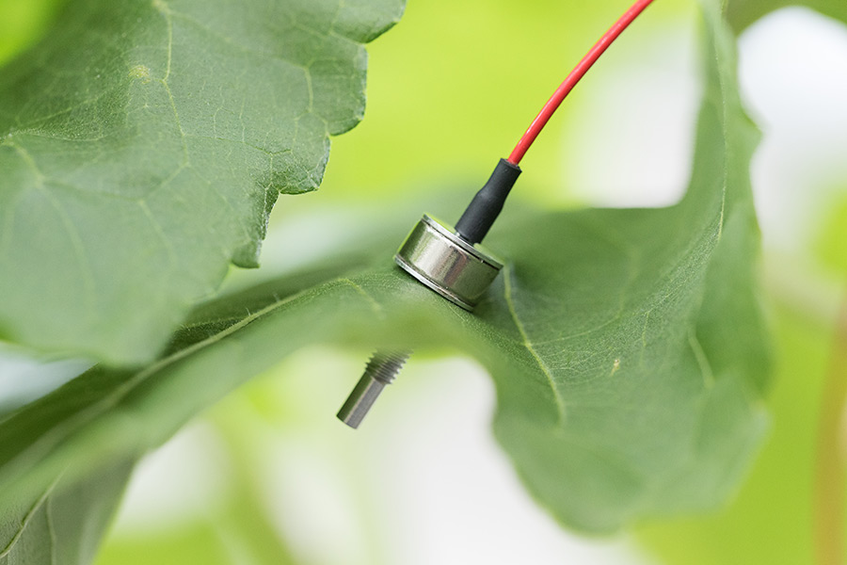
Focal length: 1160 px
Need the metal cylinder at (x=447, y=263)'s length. 1.2 cm
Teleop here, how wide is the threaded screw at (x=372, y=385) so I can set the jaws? 0.3 cm
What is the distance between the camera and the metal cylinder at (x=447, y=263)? 14.2 cm
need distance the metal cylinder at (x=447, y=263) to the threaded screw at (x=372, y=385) 1.9 cm
